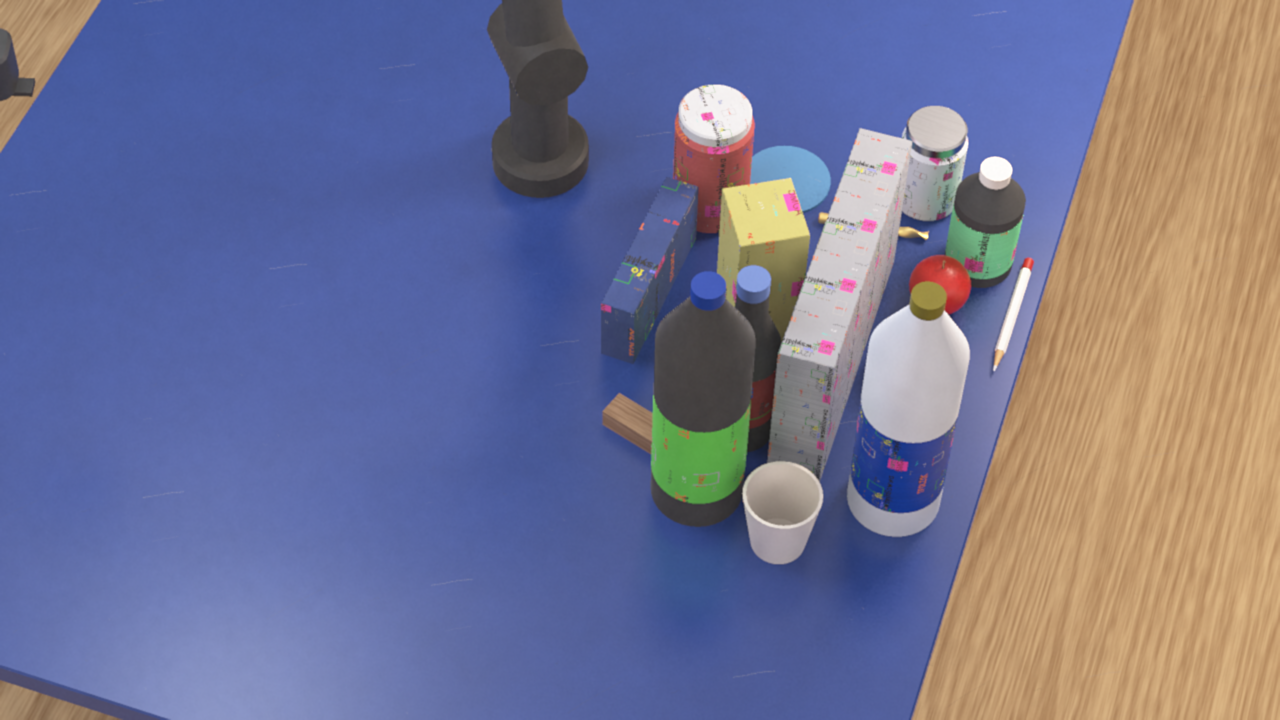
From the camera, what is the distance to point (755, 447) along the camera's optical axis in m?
2.360

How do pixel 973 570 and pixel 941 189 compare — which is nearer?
pixel 941 189

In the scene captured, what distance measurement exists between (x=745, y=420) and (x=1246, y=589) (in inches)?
45.12

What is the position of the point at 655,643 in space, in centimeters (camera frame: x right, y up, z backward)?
(1.4, -25.7, -223.7)

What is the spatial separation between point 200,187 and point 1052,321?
130.7 cm

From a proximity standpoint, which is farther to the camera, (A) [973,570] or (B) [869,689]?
(A) [973,570]

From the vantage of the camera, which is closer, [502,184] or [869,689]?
[869,689]

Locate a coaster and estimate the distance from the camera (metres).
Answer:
(795, 167), 2.573 metres

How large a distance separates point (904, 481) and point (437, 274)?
0.548m

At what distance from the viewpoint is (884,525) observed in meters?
2.297

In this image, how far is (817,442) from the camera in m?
2.292

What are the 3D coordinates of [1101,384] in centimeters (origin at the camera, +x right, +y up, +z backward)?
(61.8, -3.3, -329.8)

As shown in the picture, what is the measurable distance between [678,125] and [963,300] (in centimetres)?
33.1

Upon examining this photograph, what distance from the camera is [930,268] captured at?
2.430 metres

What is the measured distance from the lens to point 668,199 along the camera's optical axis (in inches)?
96.13

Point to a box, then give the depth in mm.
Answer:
(649, 270), 2388 mm

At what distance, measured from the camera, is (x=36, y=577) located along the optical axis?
226.9cm

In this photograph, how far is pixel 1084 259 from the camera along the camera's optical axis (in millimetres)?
3426

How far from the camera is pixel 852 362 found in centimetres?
235.0
